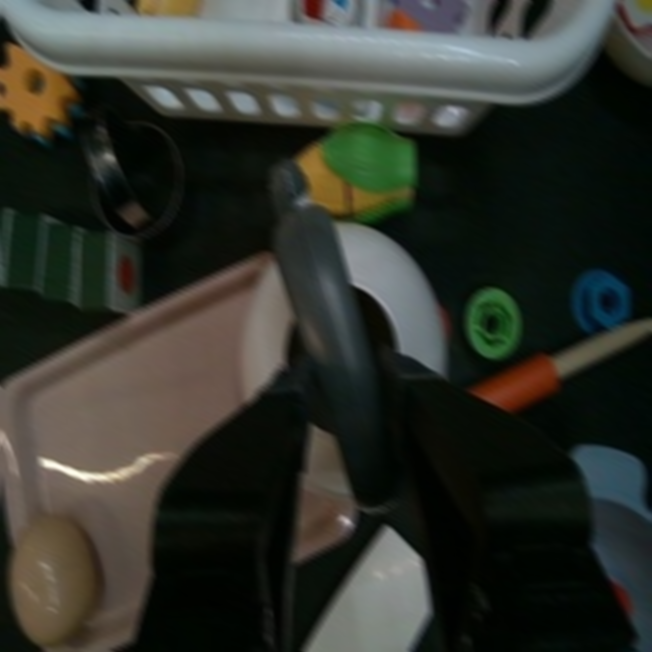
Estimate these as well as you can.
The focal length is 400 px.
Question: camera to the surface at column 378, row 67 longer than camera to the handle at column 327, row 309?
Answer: yes

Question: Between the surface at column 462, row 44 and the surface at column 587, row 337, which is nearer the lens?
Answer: the surface at column 462, row 44

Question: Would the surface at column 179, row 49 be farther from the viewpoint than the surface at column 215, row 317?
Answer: no

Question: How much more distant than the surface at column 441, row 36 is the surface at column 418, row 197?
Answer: 10.6 cm

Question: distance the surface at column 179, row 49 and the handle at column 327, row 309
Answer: 10.7 cm

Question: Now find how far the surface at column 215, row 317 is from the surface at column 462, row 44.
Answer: 18.1 cm

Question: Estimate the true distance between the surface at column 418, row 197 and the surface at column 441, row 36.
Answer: 10.9 cm

